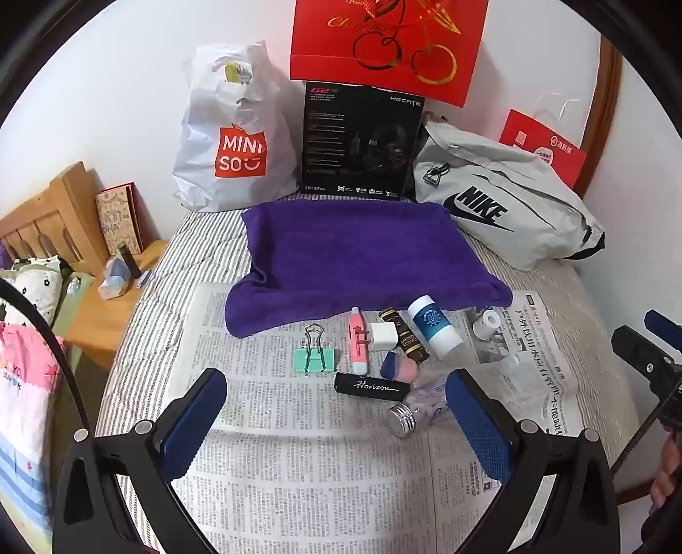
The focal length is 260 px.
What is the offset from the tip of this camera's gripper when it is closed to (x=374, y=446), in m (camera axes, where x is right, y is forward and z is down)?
(0.036, 0.086, 0.108)

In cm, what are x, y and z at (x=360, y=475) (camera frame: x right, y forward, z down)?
(2.2, 19.7, 16.4)

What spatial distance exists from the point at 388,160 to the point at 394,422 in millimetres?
442

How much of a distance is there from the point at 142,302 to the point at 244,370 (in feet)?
0.65

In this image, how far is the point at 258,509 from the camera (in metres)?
0.17

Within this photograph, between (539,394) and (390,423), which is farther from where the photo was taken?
(539,394)

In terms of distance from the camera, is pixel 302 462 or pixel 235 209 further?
pixel 235 209

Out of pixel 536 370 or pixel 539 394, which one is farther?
pixel 536 370

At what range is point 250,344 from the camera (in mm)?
283

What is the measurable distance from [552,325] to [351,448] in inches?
15.24

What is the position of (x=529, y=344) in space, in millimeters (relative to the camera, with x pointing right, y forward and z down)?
(287, 308, 71)

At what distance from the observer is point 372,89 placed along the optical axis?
336 millimetres

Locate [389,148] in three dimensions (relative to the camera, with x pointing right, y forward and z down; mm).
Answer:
(98, 425, -277)

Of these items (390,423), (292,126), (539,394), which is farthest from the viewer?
(292,126)

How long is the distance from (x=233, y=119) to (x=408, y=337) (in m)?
0.38

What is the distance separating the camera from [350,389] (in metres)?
0.25

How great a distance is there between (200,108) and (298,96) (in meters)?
0.18

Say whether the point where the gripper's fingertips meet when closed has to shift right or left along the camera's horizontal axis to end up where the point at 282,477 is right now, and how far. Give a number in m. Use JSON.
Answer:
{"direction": "left", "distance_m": 0.049}

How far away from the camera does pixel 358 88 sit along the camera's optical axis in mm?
335

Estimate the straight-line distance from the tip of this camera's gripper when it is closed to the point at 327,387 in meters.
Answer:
0.14

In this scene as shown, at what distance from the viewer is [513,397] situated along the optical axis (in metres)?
0.25

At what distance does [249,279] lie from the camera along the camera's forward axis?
11.49 inches

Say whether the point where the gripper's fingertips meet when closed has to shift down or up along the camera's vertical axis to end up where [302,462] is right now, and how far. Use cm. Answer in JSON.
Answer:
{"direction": "down", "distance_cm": 11.7}

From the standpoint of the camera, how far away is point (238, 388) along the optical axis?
0.25m

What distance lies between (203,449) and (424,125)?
593 mm

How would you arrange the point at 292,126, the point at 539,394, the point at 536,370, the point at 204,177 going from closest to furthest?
1. the point at 539,394
2. the point at 536,370
3. the point at 204,177
4. the point at 292,126

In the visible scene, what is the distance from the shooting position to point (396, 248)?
405mm
